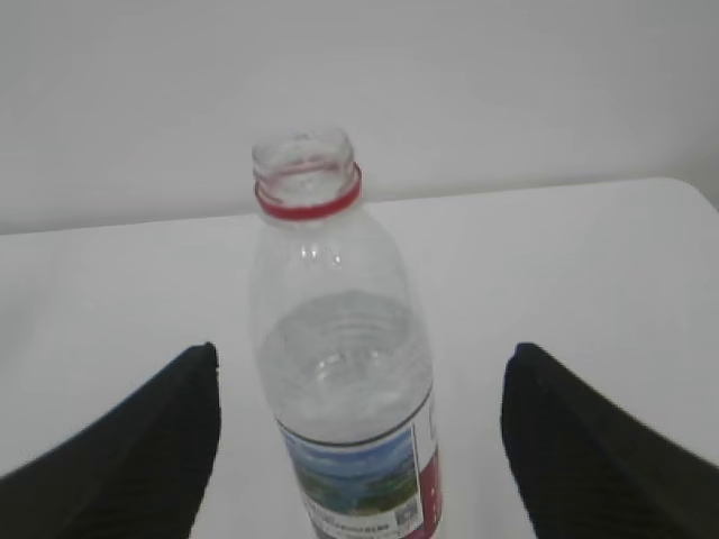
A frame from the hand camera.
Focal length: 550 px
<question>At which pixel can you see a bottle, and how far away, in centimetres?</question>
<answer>[347, 460], 19 cm</answer>
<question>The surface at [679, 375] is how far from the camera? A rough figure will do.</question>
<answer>33 cm</answer>
